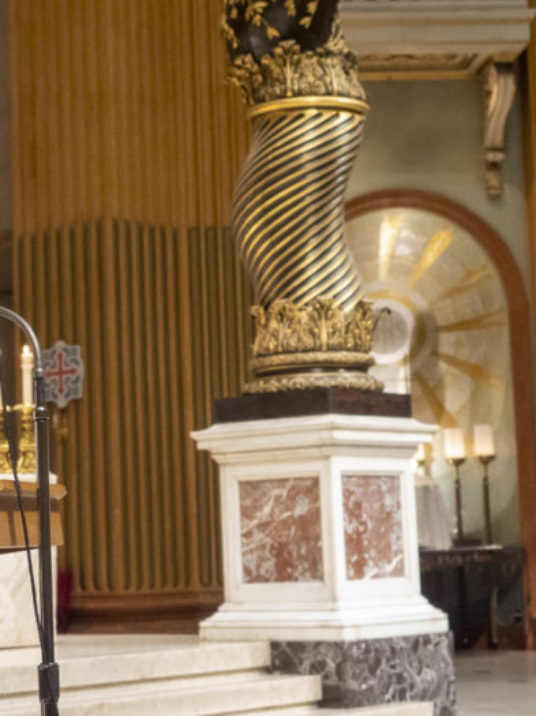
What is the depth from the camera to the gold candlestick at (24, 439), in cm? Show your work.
Edge pixels: (25, 404), (27, 475)
True span across the view ≈ 28.9 cm
Apparent span = √((27 - 25)² + (475 - 404)²) = 71 px
Focal length ≈ 1550 px
Distance = focal length · true span / apparent span = 1550 · 28.9 / 71 = 630.9 cm
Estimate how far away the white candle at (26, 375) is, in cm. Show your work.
Edge pixels: (26, 344), (27, 406)
True span across the view ≈ 24.2 cm
Apparent span = √((27 - 26)² + (406 - 344)²) = 62 px
Distance = focal length · true span / apparent span = 1550 · 24.2 / 62 = 605.0 cm
